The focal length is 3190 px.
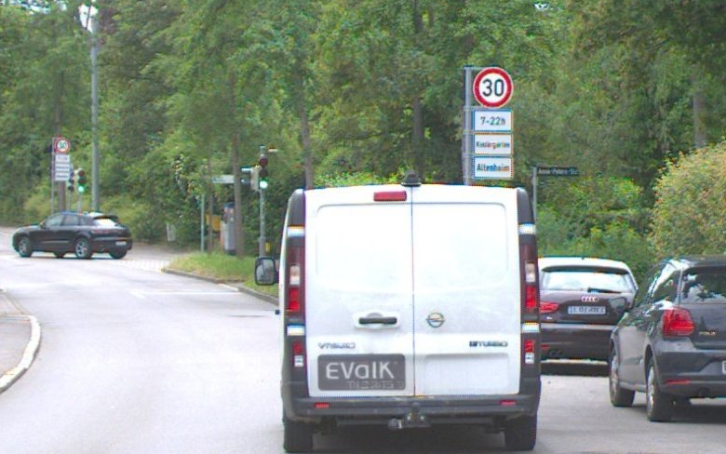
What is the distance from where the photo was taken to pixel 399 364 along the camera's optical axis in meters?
21.9

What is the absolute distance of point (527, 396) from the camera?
2194cm

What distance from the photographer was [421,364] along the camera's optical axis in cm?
2188

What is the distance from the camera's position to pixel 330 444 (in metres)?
22.6

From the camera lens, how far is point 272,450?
2315 centimetres

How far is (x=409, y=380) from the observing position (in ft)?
71.9

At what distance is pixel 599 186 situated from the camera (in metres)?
78.2

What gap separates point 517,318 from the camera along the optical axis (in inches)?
865

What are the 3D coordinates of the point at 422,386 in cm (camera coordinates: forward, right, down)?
(2184, 40, 109)

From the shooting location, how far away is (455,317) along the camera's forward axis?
21938mm
